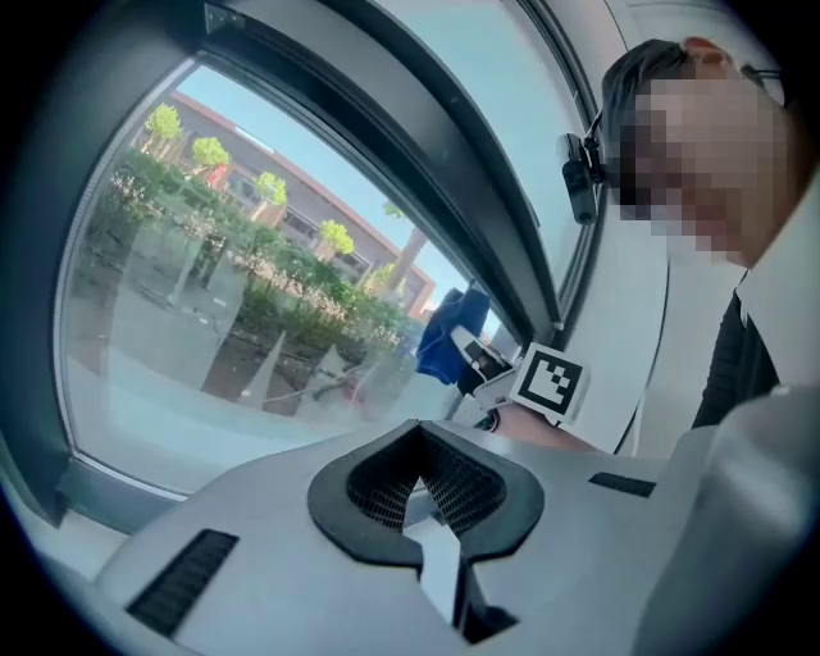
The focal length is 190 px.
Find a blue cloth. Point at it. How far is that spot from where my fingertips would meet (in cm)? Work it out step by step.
Where the fingertips would meet: at (426, 415), depth ≈ 11.0 cm
Blue cloth: at (440, 359), depth ≈ 28.3 cm
Ahead = object depth − fingertip depth = 28.3 − 11.0 = 17.3 cm
Right of the fingertips ≈ 3.1 cm
Down from the fingertips ≈ -0.5 cm
Straight-line distance = √(ahead² + right² + down²) = √(17.3² + 3.1² + (-0.5)²) = 17.6 cm
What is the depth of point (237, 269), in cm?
17.2
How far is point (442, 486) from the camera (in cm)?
8.1
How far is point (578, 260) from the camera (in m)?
0.49
